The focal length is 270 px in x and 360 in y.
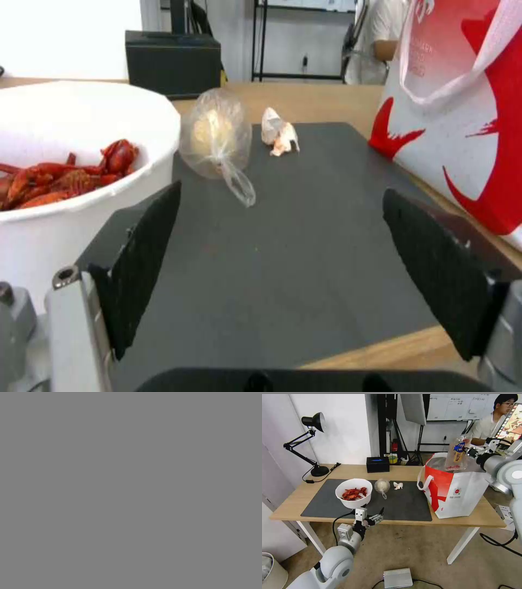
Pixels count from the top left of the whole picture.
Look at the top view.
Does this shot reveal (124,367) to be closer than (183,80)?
Yes

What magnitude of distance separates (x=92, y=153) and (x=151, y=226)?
1.000 feet

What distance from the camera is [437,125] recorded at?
1.198 feet

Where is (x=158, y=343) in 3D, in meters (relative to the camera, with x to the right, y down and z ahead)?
(-0.082, 0.088, 0.214)

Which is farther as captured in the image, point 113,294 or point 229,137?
point 229,137

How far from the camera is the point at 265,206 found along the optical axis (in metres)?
0.35

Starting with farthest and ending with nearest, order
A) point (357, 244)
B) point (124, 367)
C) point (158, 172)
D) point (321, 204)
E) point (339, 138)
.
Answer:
point (339, 138)
point (321, 204)
point (357, 244)
point (158, 172)
point (124, 367)

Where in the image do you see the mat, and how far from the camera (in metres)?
(304,240), 0.312 metres

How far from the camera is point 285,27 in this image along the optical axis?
11.032ft

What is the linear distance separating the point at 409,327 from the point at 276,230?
0.15 metres

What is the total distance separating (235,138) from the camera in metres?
0.39

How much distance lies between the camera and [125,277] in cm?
8.4

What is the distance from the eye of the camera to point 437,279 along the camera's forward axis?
0.305 feet

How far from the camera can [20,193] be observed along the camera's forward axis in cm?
27.7

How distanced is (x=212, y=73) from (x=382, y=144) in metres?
0.39

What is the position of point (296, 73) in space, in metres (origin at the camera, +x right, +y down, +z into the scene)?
(0.490, -1.275, 3.641)

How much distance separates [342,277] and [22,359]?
258mm

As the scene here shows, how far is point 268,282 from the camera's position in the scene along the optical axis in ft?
0.87
